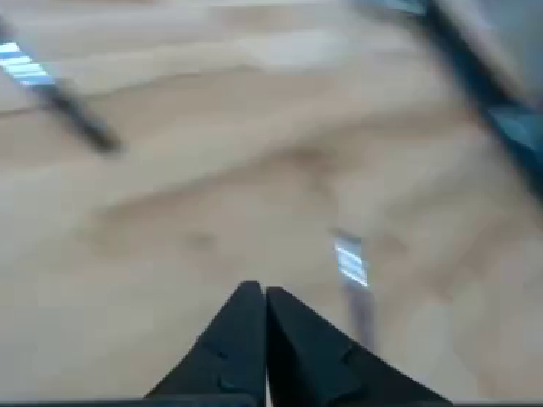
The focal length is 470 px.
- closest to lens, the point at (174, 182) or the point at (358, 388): The point at (358, 388)
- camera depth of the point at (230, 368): 2.6 inches
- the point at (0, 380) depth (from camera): 9.7 inches
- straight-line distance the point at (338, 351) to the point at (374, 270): 14.7 inches
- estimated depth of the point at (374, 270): 17.1 inches
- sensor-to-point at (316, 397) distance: 2.6 inches
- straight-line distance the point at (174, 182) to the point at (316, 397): 12.4 inches
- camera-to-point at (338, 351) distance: 2.9 inches
